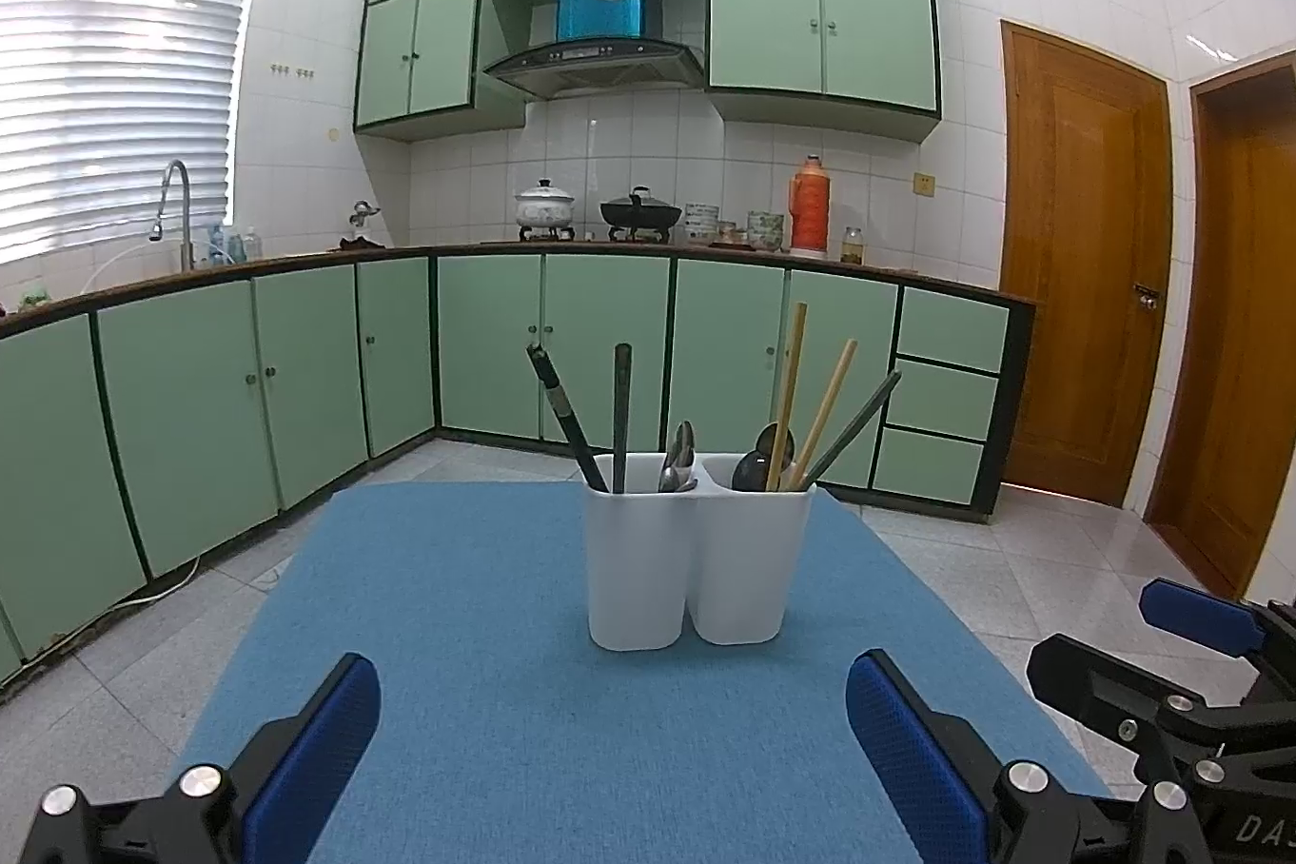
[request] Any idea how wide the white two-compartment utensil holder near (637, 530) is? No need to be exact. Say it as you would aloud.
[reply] seven centimetres
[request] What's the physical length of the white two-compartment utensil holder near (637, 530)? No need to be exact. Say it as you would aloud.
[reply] fourteen centimetres
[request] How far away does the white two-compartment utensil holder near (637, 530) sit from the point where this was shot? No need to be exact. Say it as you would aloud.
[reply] thirty-six centimetres
